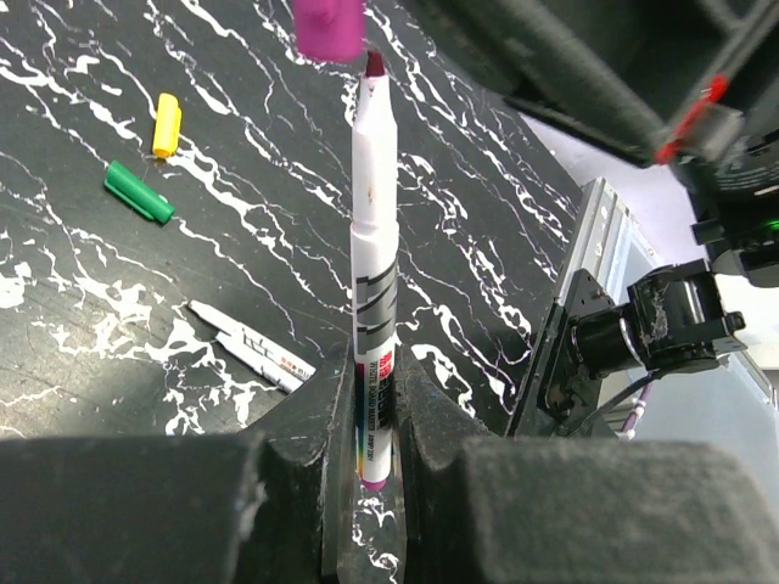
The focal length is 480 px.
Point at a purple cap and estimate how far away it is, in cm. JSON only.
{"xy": [329, 24], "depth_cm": 6.9}
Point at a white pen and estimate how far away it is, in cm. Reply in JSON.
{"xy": [374, 130], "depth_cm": 8.2}
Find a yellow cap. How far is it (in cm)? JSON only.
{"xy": [168, 112], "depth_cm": 29.8}
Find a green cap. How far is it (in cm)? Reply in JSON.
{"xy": [123, 183], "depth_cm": 26.7}
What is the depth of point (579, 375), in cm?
46.6
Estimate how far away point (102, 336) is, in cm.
24.5
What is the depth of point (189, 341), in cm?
26.9
